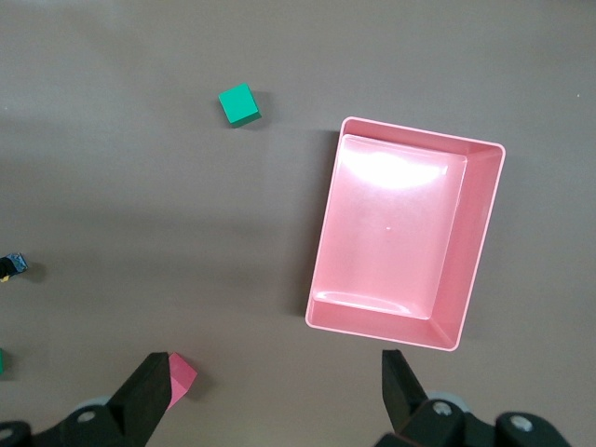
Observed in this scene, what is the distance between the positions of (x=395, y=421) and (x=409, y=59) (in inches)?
23.59

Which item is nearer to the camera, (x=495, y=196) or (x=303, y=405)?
(x=495, y=196)

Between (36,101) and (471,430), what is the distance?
2.548ft

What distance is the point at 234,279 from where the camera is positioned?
0.656 metres

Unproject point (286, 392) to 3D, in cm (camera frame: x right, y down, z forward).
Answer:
(-2.6, 31.9, 68.3)

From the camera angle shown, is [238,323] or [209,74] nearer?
[209,74]

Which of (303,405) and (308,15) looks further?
(303,405)

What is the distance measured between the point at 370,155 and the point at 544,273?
378mm

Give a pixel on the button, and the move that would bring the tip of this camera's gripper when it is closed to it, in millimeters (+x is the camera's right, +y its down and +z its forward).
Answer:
(13, 264), offset (-499, 12, 470)

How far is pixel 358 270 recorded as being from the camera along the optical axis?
647mm

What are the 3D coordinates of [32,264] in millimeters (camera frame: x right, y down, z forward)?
(-498, 74, 662)

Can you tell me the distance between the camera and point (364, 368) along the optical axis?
2.206ft

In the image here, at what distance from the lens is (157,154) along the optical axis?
62.8 centimetres

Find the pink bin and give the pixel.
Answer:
[325,241]

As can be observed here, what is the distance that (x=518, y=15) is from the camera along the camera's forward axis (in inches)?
22.85

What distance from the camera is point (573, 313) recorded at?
0.646 meters

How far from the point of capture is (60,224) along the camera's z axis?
0.651 metres

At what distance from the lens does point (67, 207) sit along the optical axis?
646 millimetres

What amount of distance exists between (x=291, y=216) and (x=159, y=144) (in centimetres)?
26.1
